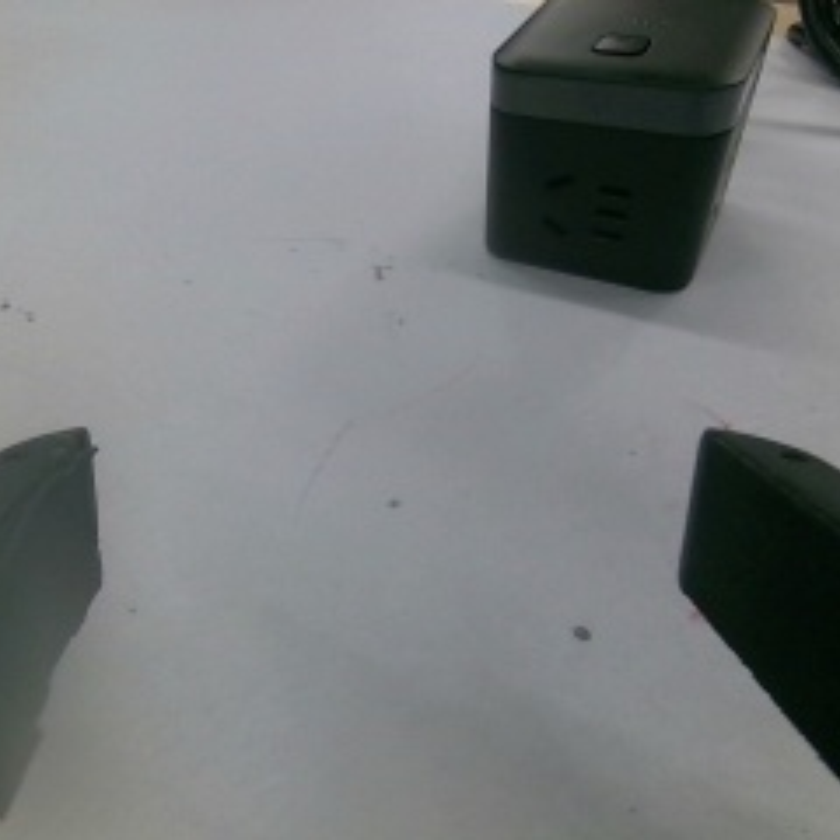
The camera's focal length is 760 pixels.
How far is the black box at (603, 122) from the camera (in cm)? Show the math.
Real size ≈ 5.9 cm
Endpoints: (491, 98), (734, 151)
Size in pixels = √((734 - 491)² + (151 - 98)²) = 249 px
Distance = focal length · real size / size in pixels = 760 · 5.9 / 249 = 18.0 cm
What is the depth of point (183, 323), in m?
0.22
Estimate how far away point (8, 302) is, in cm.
23.9
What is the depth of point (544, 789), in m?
0.12
